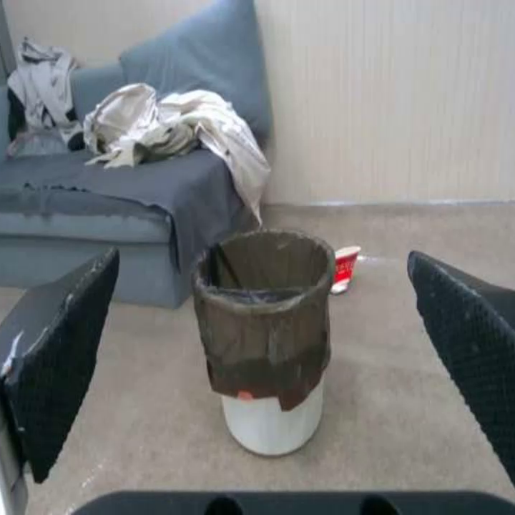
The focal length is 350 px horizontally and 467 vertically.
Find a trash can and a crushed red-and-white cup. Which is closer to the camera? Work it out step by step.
Trash can: at (246, 320), depth ≈ 52.1 cm
Crushed red-and-white cup: at (346, 256), depth ≈ 99.9 cm
Comparison: 52.1 < 99.9
Closer to the camera: trash can
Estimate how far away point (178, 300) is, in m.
1.055
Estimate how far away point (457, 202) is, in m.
1.370
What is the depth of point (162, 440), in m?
0.689
